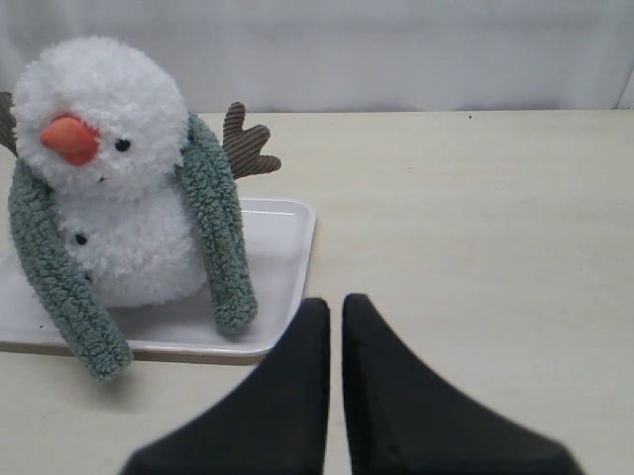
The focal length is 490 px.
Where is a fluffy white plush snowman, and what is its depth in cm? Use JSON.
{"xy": [97, 136], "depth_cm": 28.6}
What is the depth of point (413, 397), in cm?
7.1
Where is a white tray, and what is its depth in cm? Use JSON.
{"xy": [170, 332], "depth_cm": 35.8}
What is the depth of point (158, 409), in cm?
30.8
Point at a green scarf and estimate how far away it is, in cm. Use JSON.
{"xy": [95, 340], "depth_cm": 29.7}
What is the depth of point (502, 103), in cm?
68.0
